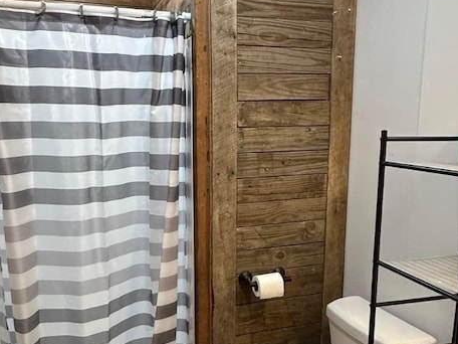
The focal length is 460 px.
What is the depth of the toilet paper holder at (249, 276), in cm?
188.0
